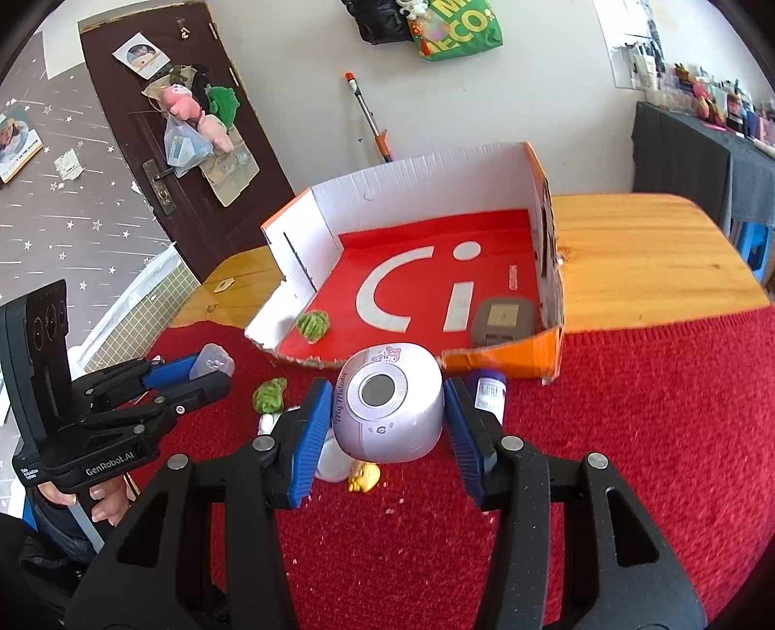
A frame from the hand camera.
Input: Is the white round gadget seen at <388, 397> narrow enough to fit between the fingers when they open to 2 centimeters? Reply YES or NO.
Output: NO
Input: Image-space vertical direction of the white round gadget relative to the red knitted cloth seen at <340, 552>: up or down?
Output: up
